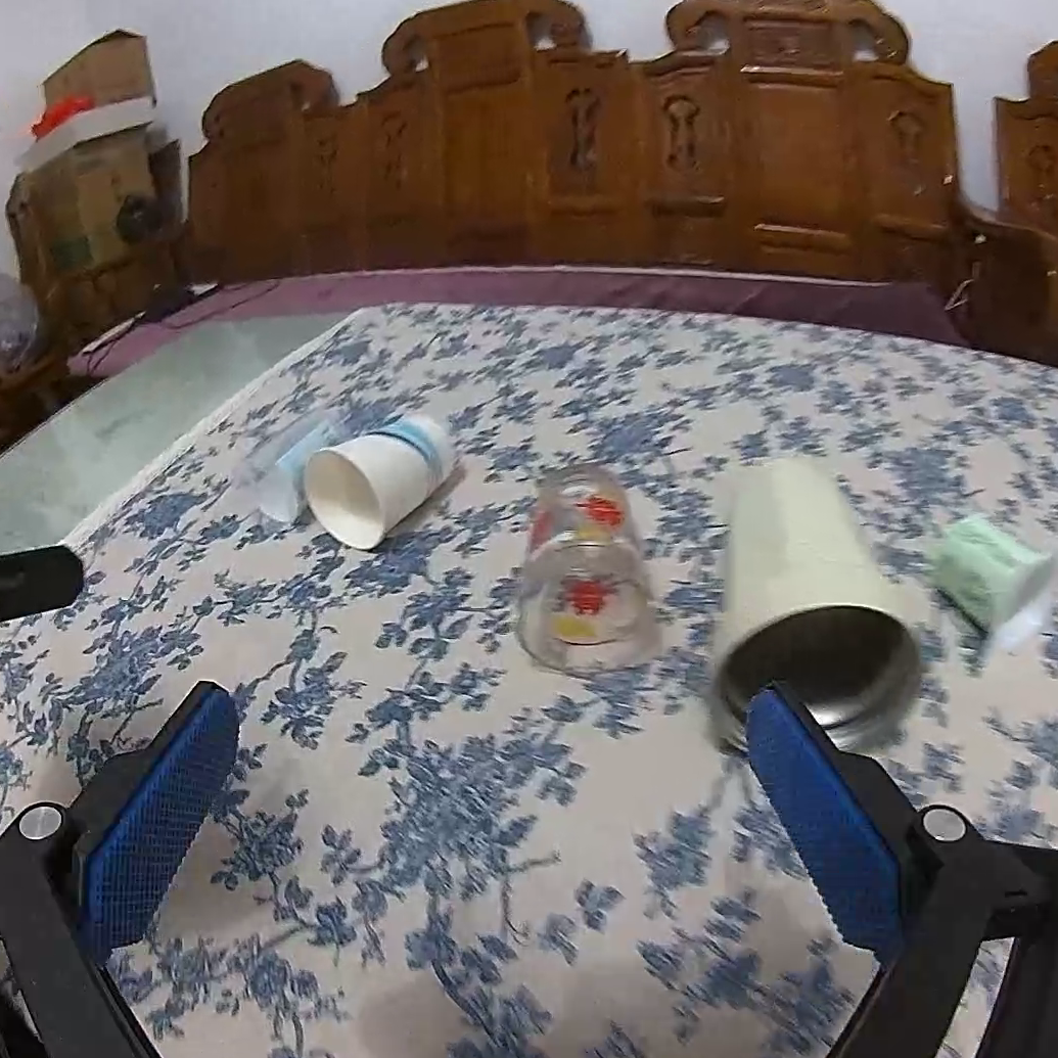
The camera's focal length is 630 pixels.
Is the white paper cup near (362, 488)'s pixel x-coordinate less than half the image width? Yes
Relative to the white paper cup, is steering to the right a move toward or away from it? Away from
